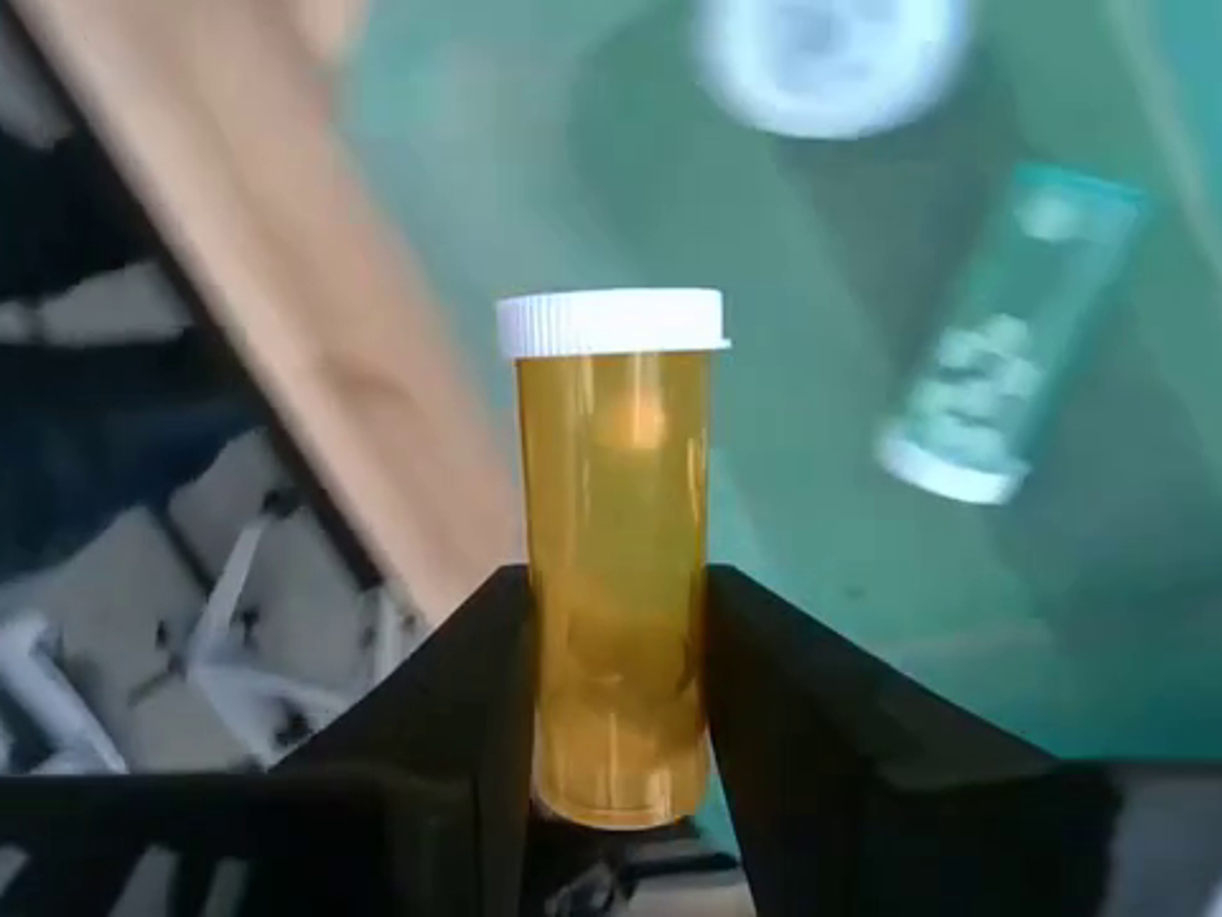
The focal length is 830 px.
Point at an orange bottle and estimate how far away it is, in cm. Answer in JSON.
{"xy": [612, 533], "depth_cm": 8.9}
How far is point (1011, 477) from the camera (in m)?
0.188
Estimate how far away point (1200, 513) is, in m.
0.171
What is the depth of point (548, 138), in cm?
20.8
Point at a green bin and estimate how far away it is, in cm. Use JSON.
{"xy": [1042, 561], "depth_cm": 19.2}
